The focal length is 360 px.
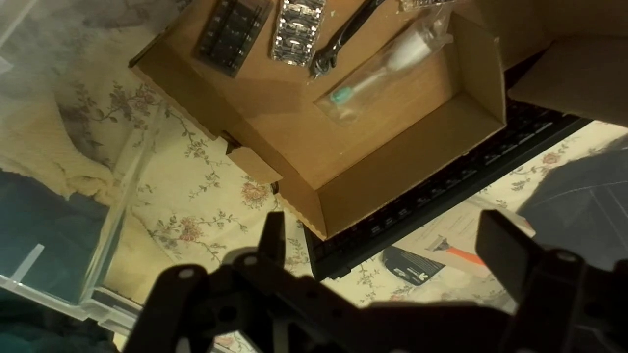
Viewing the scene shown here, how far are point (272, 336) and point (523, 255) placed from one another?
91 mm

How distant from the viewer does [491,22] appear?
0.42m

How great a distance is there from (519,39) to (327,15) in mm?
233

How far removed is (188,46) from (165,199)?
0.710ft

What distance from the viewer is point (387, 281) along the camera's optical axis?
63.8cm

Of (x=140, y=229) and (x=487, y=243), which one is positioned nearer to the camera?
(x=487, y=243)

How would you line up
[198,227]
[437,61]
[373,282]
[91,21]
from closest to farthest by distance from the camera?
1. [91,21]
2. [437,61]
3. [198,227]
4. [373,282]

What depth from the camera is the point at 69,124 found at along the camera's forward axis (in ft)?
1.42

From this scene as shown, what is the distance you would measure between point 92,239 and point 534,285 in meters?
0.49

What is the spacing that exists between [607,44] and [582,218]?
273 mm

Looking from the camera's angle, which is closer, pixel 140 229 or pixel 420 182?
pixel 420 182

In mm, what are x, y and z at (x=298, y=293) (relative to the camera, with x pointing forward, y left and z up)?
(91, 5, -29)

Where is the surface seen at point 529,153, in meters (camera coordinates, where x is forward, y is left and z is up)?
(0.371, -0.219, 0.026)

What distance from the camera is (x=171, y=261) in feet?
1.84

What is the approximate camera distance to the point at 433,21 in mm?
388

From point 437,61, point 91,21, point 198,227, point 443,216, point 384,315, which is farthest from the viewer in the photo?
point 198,227

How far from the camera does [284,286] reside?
95 millimetres

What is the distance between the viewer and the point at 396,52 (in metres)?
0.41

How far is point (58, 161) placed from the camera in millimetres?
365

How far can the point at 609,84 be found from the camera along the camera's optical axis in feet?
1.05

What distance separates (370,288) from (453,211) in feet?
0.76

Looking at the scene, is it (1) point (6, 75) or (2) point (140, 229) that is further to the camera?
(2) point (140, 229)

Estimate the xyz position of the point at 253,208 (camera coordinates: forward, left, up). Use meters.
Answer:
(0.520, 0.090, -0.044)
